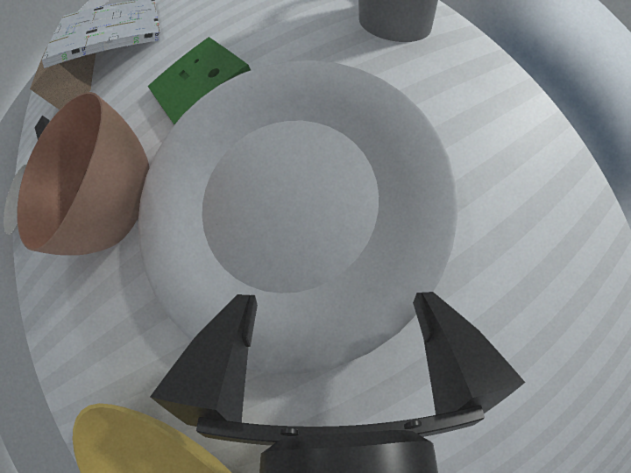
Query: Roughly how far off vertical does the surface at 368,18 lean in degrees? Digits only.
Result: 0
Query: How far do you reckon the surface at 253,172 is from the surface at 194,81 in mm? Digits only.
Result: 117
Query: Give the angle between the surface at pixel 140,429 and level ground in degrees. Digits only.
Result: 34
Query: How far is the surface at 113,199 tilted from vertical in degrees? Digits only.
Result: 6
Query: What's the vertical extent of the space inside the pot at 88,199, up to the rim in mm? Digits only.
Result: 66
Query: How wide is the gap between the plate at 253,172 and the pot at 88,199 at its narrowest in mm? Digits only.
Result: 8
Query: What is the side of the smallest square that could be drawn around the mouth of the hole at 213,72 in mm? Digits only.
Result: 12
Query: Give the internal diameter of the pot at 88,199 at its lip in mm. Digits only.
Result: 127
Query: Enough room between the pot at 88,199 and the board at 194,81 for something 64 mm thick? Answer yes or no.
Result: no
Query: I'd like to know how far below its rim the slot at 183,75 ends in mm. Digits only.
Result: 3
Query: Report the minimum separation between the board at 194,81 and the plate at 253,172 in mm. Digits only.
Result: 16
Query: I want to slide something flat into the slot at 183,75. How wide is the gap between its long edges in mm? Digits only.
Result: 7
